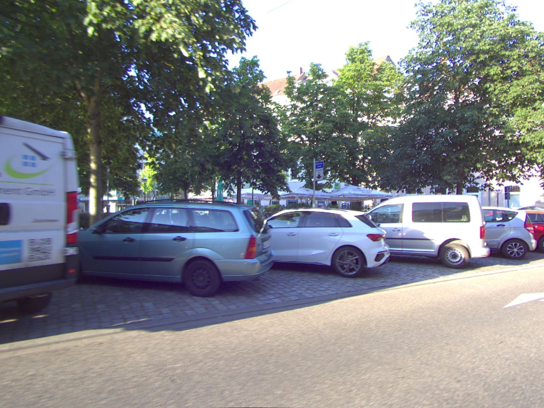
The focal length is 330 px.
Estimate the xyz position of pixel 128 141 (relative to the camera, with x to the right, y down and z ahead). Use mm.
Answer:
(-4562, -1882, 10366)

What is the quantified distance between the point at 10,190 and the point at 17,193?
83 millimetres

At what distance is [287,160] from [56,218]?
15.0 metres

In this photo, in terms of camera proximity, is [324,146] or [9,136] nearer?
[9,136]

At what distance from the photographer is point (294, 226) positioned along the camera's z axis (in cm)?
754

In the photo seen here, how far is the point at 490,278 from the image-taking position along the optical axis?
7.43 m

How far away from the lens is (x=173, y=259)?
534cm

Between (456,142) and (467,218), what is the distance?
7630 millimetres

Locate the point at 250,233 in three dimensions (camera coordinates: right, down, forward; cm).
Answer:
(-35, 45, 535)

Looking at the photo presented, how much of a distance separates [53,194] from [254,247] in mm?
2817

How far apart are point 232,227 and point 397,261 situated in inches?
223

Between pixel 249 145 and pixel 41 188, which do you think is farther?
pixel 249 145

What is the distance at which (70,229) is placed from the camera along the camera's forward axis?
392 centimetres

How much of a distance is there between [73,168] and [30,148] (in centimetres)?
50

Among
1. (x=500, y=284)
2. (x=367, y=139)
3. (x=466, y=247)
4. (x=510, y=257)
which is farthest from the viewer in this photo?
(x=367, y=139)

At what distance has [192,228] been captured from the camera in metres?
5.37

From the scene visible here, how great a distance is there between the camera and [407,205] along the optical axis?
9211mm

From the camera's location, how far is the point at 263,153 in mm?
16343

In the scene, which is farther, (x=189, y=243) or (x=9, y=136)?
(x=189, y=243)

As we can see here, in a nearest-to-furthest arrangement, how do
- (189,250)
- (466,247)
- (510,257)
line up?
(189,250) < (466,247) < (510,257)

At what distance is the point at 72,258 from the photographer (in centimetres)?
384

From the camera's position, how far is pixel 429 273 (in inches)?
298

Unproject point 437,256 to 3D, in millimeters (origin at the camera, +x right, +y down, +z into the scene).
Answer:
(4877, 1490, 10198)
